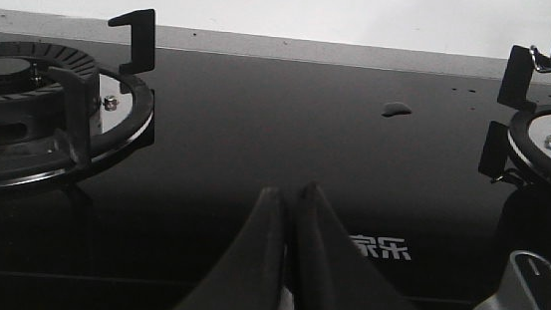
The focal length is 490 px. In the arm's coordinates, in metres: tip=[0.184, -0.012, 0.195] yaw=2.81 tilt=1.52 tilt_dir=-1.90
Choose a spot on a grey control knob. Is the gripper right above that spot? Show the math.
Grey control knob: pixel (531, 303)
Spot straight below the gripper: below the image
Gap right in the image ≈ 0.089 m
Gap up in the image ≈ 0.035 m
Image right, in the arm's axes = (cos(yaw), sin(yaw)) = (cos(2.81), sin(2.81)) = (-0.946, 0.326)
Image up, in the arm's axes = (-sin(yaw), cos(yaw)) = (-0.326, -0.946)
Move = gap right · image right + gap up · image up = 0.089 · (-0.946, 0.326) + 0.035 · (-0.326, -0.946) = (-0.096, -0.004) m
New position = tip + move = (0.184, -0.012) + (-0.096, -0.004) = (0.088, -0.016) m
Length of the move = √((-0.096)² + (-0.004)²) = 0.096 m
Lined up (within 0.02 m)? 0.096 ≥ 0.02, so no
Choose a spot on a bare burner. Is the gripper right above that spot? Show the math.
Bare burner: pixel (18, 99)
Spot straight below the gripper: below the image
Gap right in the image ≈ -0.146 m
Gap up in the image ≈ 0.156 m
Image right, in the arm's axes = (cos(yaw), sin(yaw)) = (cos(2.81), sin(2.81)) = (-0.946, 0.326)
Image up, in the arm's axes = (-sin(yaw), cos(yaw)) = (-0.326, -0.946)
Move = gap right · image right + gap up · image up = -0.146 · (-0.946, 0.326) + 0.156 · (-0.326, -0.946) = (0.087, -0.195) m
New position = tip + move = (0.184, -0.012) + (0.087, -0.195) = (0.271, -0.207) m
Length of the move = √(0.087² + (-0.195)²) = 0.214 m
Lined up (within 0.02 m)? 0.214 ≥ 0.02, so no
